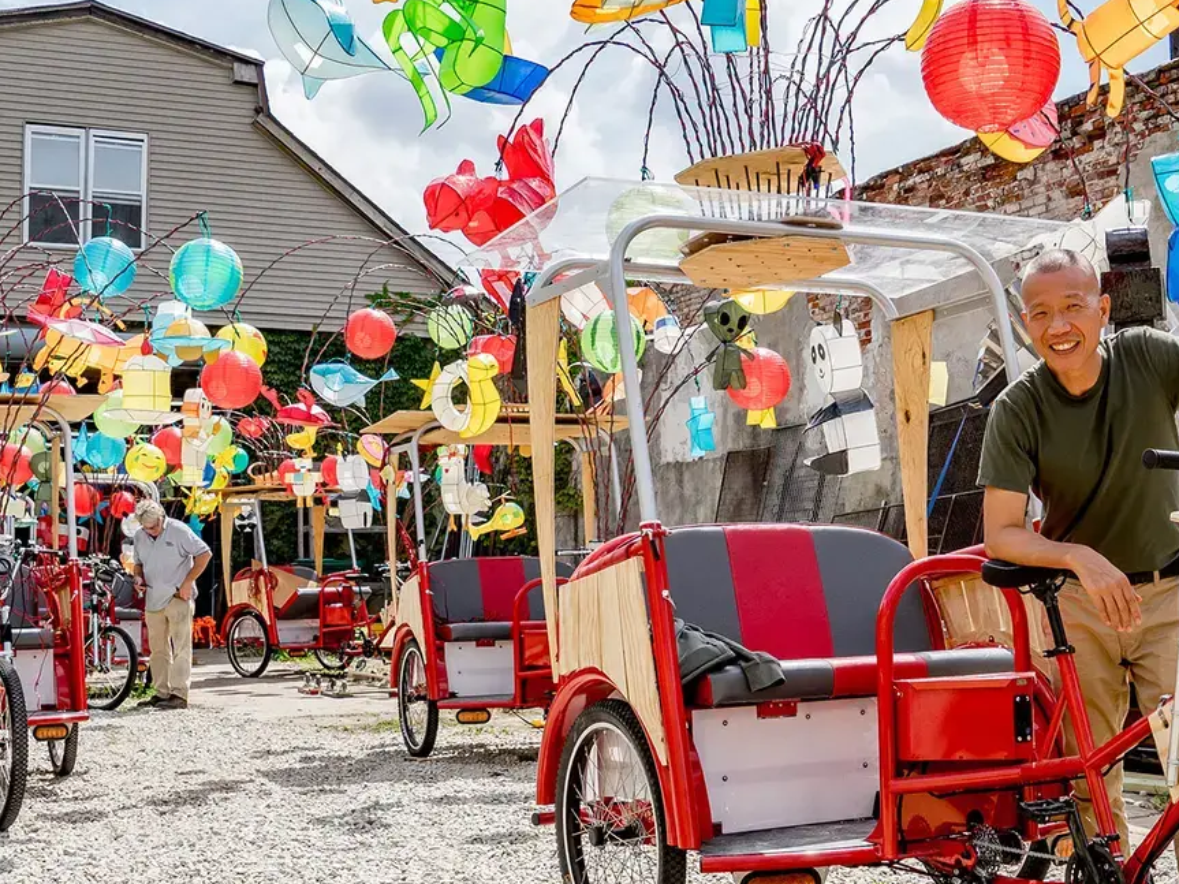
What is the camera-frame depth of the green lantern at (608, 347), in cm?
728.5
